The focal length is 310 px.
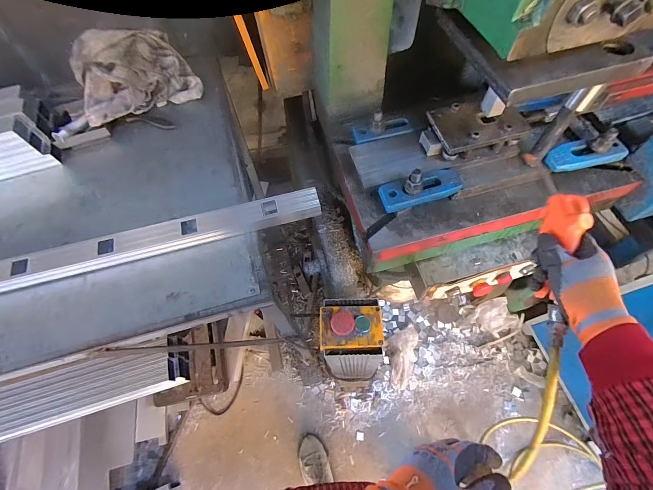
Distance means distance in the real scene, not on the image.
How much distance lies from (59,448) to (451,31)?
1343mm

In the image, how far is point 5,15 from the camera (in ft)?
3.60

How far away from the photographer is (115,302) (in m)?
0.49

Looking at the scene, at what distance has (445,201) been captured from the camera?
0.56 metres

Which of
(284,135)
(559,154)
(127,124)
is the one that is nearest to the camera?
(559,154)

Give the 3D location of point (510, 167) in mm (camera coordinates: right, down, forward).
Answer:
(338, -143, 564)

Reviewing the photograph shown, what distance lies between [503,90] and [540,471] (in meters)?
1.29

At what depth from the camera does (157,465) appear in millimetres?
1120

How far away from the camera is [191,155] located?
60.7cm

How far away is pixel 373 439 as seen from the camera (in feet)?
3.68

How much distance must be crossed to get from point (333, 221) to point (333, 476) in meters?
0.89

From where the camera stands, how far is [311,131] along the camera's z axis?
0.80 metres

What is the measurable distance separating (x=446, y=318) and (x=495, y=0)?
1130mm

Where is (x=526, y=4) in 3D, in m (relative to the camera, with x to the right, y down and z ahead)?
(0.204, -0.246, 0.315)

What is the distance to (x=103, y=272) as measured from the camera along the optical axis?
0.51m

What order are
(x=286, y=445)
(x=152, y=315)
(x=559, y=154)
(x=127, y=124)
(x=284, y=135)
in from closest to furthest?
(x=152, y=315) → (x=559, y=154) → (x=127, y=124) → (x=284, y=135) → (x=286, y=445)

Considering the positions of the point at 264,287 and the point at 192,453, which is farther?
the point at 192,453

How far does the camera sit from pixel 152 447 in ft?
3.73

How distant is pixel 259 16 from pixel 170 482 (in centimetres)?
140.6

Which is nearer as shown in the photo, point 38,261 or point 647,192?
point 38,261

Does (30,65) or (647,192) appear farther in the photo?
(30,65)

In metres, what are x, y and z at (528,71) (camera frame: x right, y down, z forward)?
(0.245, -0.210, 0.373)

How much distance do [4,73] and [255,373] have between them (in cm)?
147.5
